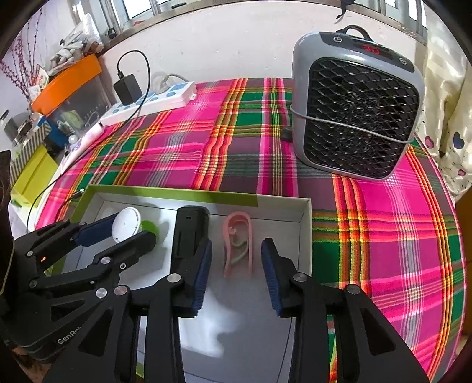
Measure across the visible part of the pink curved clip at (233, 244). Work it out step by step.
True size ≈ 1.9 cm
Edge pixels: (224, 244), (252, 244)
Size in pixels = 252 - 224 = 28 px
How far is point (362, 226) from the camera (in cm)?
12.9
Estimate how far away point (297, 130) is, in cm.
14.3
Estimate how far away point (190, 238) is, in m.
0.129
